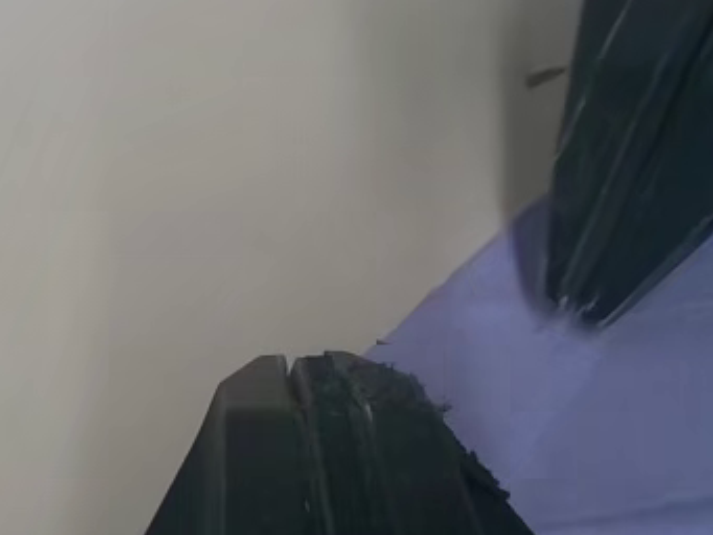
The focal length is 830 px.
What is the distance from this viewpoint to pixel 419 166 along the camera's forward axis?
0.120 metres

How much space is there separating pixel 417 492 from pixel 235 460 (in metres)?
0.015

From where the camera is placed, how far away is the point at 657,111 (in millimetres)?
99

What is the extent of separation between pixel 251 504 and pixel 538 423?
0.155 ft

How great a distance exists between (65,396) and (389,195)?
0.052 m

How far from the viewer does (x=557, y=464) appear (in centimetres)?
9.8

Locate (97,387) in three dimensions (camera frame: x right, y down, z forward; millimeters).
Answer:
(-34, 16, 105)

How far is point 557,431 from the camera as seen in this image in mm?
99

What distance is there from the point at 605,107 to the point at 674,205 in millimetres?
14

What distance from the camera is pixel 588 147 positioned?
10.1cm

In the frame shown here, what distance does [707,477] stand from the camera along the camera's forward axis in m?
0.097

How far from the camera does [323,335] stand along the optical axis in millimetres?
108

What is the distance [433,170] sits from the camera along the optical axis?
12.0 cm

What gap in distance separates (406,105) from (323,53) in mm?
17

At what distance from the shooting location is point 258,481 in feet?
0.212

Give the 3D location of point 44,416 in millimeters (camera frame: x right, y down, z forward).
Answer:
(-41, 19, 103)

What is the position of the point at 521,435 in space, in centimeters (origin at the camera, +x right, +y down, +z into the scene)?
(1.9, 2.0, 9.9)
